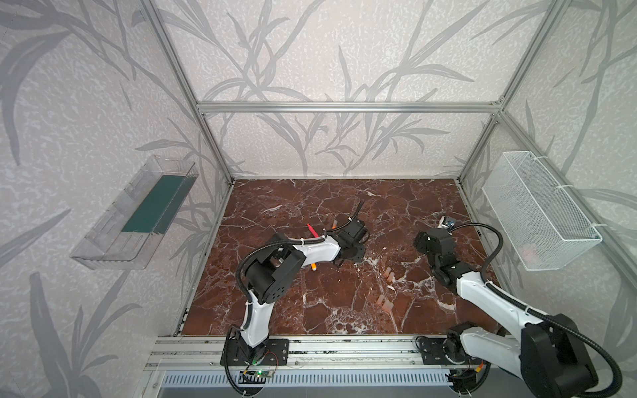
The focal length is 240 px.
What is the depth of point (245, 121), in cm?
103.3
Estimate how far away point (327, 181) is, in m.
1.23
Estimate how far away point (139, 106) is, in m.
0.72
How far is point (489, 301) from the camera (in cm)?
52.2
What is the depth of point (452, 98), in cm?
96.9
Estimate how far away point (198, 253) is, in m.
1.02
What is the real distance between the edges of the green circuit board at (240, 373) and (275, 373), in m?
0.10
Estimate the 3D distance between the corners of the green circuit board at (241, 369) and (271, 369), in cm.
8.5
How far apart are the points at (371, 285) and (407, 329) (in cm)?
17.9
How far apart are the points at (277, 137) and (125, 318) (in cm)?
80.7
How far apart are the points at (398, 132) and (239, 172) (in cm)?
80.9
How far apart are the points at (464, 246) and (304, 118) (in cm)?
84.9
